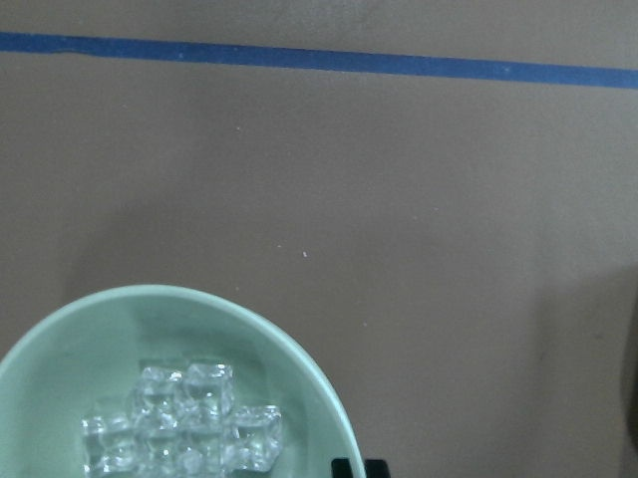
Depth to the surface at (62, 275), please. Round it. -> approx. 9 inches
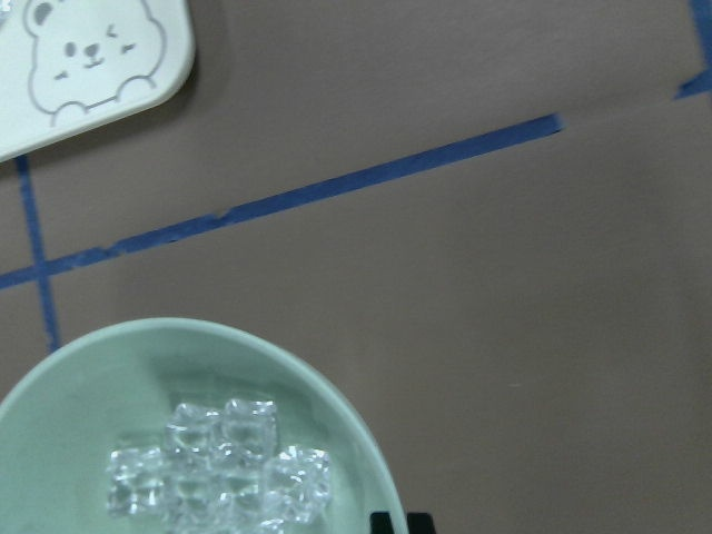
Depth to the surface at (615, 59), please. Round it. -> approx. 10 inches
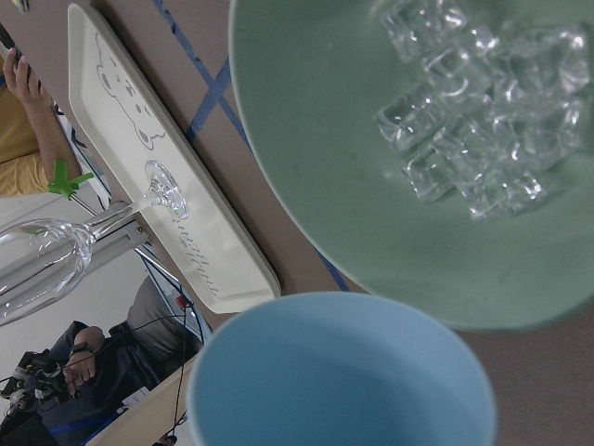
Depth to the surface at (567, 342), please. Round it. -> approx. 7 inches
